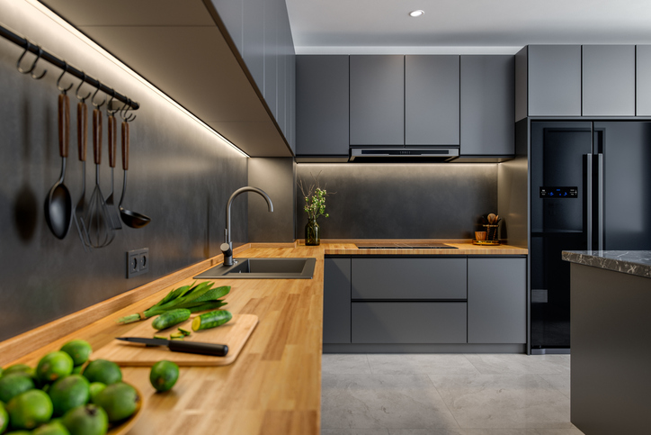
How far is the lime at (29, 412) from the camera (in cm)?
41.0
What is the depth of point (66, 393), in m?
0.45
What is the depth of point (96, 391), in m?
0.48
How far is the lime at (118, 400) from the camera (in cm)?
46.0
